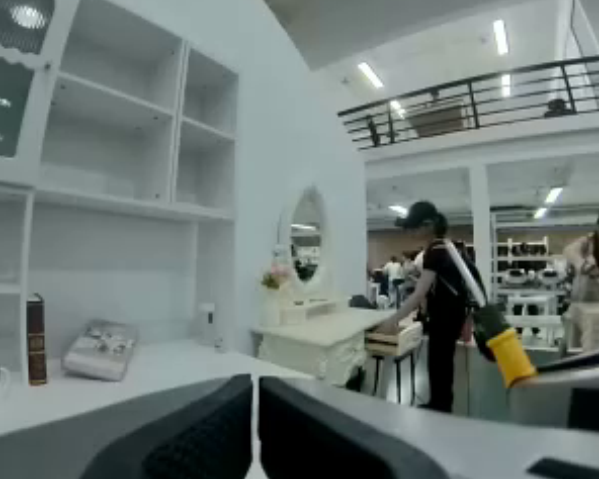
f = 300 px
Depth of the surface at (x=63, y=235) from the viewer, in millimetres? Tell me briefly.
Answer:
The camera sees the surface at (x=63, y=235) at a depth of 843 mm.
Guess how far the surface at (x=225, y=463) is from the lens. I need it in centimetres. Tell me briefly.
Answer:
The camera sees the surface at (x=225, y=463) at a depth of 8 cm.
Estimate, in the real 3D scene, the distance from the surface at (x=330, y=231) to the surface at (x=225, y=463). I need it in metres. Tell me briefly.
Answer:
The distance of the surface at (x=330, y=231) from the surface at (x=225, y=463) is about 2.19 m.
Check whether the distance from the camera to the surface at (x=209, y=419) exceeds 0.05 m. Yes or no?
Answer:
yes
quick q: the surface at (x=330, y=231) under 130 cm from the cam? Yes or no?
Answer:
no
